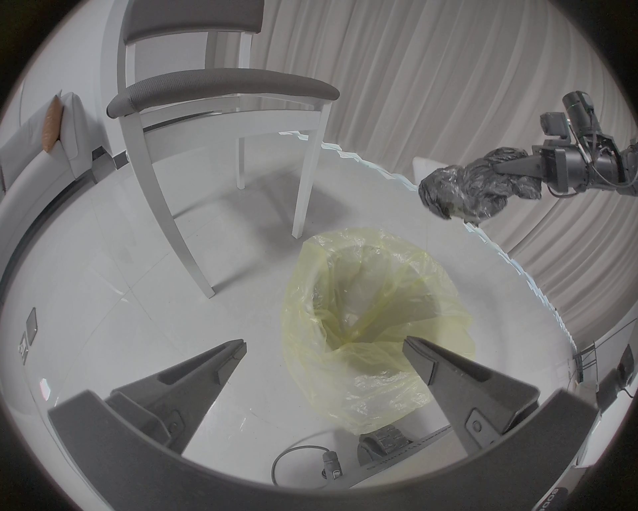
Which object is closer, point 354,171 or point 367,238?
point 367,238

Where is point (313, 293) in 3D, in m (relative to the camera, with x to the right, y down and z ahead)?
(-0.008, 0.047, 0.223)

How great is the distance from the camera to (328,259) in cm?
25.7

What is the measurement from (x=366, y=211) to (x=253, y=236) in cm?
53.0

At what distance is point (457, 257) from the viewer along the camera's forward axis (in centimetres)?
78.1

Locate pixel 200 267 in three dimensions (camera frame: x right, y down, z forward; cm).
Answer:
(-35.0, 3.1, 44.3)

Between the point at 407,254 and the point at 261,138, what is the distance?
54.63 inches

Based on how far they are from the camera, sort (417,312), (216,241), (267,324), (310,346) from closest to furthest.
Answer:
(310,346) < (417,312) < (267,324) < (216,241)

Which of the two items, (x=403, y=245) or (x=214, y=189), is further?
(x=214, y=189)

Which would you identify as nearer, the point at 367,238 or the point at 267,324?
the point at 367,238

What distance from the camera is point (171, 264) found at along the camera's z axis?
0.420 meters

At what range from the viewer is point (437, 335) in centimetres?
21.0

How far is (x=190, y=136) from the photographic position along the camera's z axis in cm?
15.6

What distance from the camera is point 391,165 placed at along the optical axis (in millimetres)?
1123

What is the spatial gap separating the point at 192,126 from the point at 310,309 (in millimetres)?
272

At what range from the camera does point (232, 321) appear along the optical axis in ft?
1.260

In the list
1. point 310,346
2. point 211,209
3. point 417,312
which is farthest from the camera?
point 211,209

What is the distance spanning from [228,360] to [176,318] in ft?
1.423

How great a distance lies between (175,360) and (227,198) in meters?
0.600

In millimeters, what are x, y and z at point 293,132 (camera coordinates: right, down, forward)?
(-238, -1119, 1332)

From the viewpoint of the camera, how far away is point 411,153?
1017mm

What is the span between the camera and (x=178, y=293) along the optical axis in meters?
0.380

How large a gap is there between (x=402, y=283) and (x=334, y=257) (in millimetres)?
146
